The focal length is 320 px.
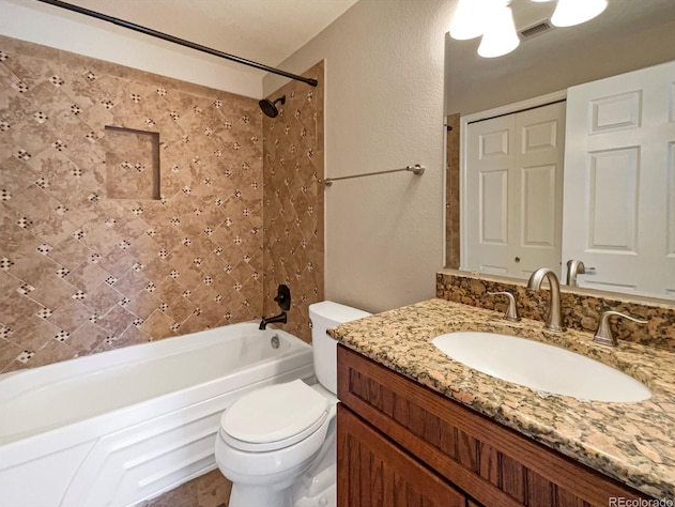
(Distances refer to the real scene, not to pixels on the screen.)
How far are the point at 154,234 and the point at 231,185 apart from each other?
2.05 ft

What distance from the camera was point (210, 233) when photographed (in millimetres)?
2281

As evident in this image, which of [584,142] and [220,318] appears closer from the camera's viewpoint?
[584,142]

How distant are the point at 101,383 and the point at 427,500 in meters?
1.97

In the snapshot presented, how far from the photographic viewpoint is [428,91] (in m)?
1.29

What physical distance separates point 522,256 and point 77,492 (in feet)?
6.33

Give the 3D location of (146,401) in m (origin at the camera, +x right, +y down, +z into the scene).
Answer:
(-0.86, 0.67, 1.43)

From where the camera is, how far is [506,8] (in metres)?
1.07

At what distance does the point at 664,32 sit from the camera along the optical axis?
31.6 inches

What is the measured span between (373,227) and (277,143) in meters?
1.16

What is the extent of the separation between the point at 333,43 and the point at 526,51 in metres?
1.07

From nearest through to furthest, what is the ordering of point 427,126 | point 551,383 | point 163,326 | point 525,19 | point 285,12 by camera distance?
point 551,383, point 525,19, point 427,126, point 285,12, point 163,326

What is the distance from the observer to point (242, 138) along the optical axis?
238 cm

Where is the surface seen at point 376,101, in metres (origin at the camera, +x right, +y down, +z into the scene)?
(0.18, -0.72, 1.51)

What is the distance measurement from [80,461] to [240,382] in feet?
2.22

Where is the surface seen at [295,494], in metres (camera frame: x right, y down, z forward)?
(-0.17, 0.97, 1.28)

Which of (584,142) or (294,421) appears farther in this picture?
(294,421)

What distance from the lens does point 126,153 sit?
200 cm

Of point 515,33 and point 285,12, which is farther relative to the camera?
point 285,12

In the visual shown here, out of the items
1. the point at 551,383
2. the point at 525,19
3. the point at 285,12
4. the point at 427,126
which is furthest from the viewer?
the point at 285,12

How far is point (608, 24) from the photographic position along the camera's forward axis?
888mm

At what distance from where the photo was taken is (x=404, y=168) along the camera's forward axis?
54.4 inches

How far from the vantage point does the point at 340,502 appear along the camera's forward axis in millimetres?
917
